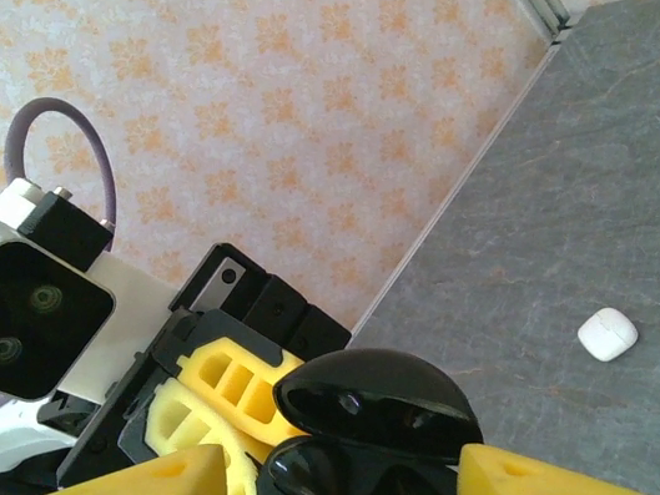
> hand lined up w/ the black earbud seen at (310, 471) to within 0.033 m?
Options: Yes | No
Yes
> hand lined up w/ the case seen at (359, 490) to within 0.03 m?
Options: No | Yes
Yes
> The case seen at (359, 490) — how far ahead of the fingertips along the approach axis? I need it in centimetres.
0.6 cm.
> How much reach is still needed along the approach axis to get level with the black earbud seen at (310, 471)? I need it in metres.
0.009 m.
